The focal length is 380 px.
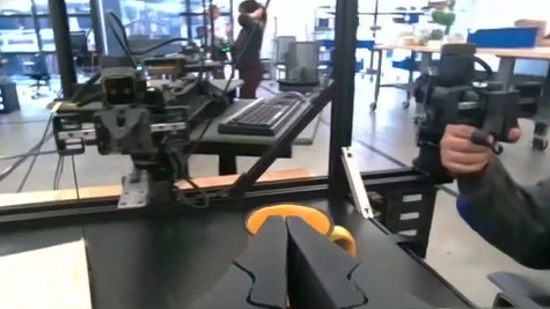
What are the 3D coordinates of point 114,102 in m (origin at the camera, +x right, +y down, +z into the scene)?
(-0.224, -0.072, 0.510)

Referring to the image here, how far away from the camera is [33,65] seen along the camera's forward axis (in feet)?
13.959

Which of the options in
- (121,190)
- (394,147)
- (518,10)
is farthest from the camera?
(518,10)

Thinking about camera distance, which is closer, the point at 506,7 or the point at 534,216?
the point at 534,216

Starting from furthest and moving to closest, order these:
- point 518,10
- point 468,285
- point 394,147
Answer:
point 518,10, point 394,147, point 468,285

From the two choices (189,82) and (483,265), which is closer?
(189,82)

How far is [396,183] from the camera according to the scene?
78.8 centimetres

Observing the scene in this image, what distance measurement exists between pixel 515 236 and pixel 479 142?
6.79 inches

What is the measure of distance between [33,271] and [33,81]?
4.765 meters

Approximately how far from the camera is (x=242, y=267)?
71 mm

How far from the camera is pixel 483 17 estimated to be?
4164mm

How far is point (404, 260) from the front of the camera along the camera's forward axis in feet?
1.762

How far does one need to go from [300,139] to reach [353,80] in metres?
0.245

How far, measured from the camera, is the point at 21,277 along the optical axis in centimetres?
42.5

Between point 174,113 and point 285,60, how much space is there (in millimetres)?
3596

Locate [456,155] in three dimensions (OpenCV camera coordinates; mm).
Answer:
(286, 2, 609)

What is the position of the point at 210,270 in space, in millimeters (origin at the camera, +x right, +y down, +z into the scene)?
(-90, 161, 509)

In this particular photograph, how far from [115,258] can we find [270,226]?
1.673ft

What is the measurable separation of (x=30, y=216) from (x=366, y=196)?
604mm

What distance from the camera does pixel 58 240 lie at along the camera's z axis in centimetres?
57.1

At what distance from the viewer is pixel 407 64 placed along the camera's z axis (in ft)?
13.941

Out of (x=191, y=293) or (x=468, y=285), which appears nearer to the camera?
(x=191, y=293)

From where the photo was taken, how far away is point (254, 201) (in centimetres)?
71.7
